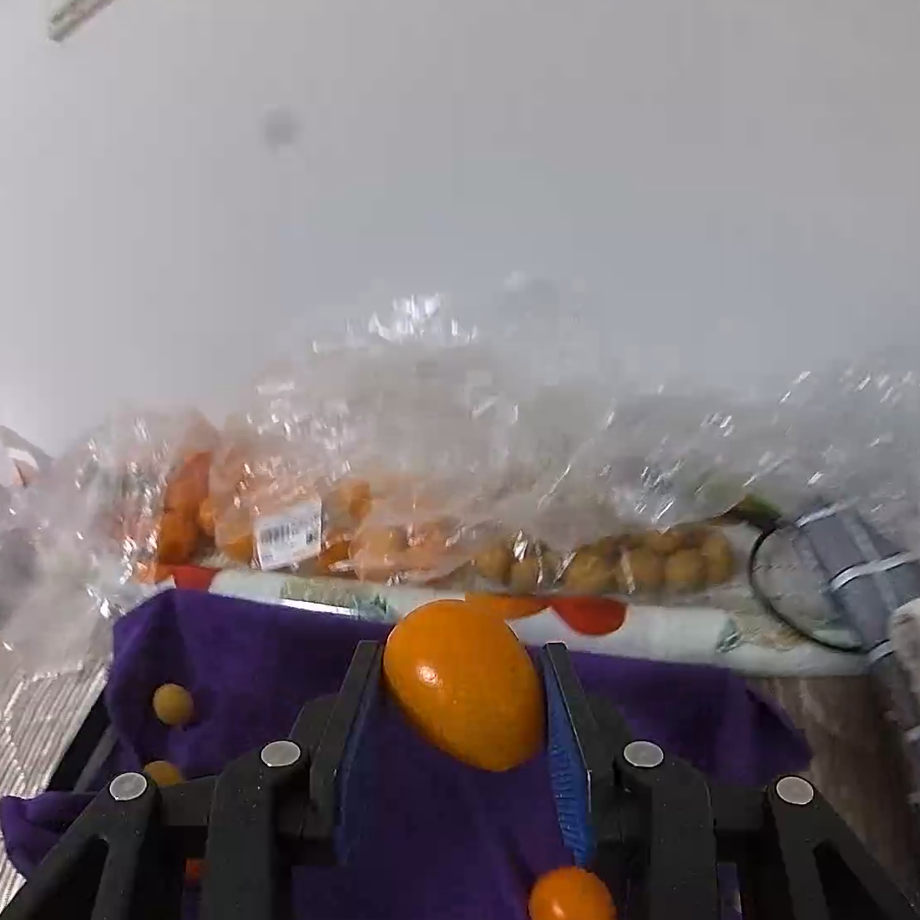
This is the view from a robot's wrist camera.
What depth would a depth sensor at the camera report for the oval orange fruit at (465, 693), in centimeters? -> 10.0
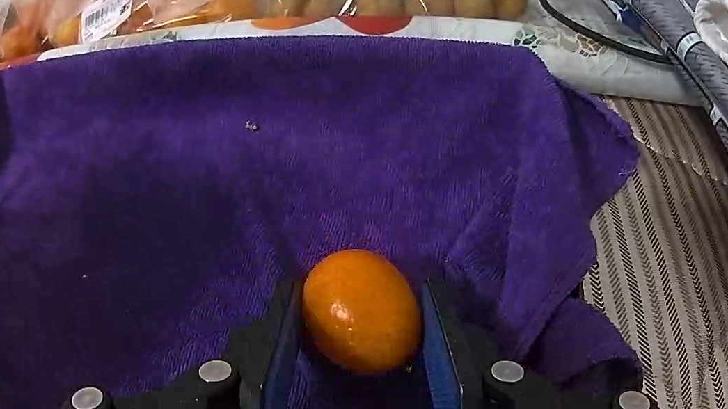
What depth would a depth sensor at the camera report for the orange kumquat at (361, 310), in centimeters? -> 10.2
